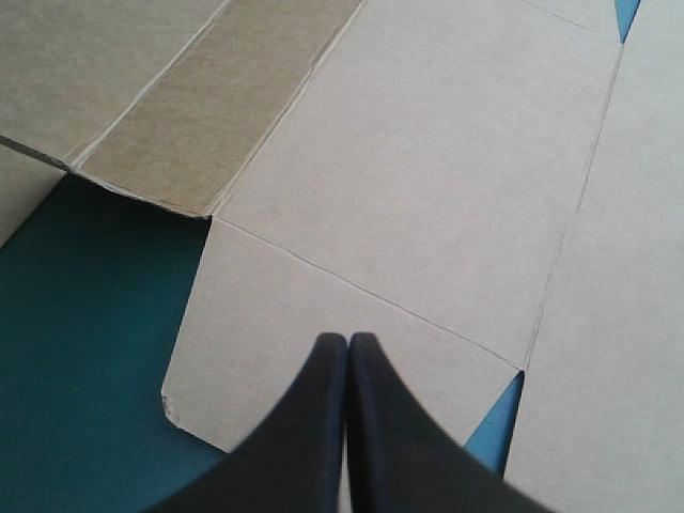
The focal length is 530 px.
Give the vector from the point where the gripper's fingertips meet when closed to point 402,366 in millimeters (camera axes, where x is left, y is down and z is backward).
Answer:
(-30, 35, -144)

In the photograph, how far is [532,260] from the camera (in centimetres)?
30.1

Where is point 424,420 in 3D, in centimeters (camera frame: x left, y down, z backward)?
(-1.3, 3.0, -8.3)

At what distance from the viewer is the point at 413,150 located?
1.092 ft

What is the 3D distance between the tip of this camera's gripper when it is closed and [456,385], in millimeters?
158

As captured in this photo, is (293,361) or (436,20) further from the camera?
(436,20)

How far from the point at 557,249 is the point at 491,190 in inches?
2.01

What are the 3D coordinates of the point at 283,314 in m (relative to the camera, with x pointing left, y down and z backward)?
(0.030, 0.043, -0.274)

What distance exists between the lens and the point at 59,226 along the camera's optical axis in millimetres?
288

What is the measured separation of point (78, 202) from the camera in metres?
0.295

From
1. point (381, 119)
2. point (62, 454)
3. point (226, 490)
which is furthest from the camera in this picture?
point (381, 119)

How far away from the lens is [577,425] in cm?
25.9

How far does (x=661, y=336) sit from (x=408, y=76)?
0.718 feet

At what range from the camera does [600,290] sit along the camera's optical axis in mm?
295

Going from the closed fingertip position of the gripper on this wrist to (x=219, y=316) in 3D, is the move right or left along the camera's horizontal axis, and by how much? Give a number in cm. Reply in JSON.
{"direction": "left", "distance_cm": 6.4}

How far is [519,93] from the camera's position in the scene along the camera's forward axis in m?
0.362

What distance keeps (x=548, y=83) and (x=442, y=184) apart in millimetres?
120

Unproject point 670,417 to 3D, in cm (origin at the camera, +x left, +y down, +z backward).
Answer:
(-16.4, 9.2, -26.4)

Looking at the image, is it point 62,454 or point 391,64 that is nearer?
point 62,454

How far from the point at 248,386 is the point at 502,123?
0.755 ft

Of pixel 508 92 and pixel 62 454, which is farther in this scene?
pixel 508 92

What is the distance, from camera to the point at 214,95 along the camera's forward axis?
326 mm

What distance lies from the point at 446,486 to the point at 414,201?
10.09 inches

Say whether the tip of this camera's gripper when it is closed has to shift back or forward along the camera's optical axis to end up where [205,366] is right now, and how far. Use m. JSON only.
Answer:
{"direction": "forward", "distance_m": 0.136}

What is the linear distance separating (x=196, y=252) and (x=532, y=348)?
185 mm

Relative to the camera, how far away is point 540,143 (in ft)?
1.125

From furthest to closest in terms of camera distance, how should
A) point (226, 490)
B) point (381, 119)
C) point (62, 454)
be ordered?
point (381, 119) > point (62, 454) > point (226, 490)
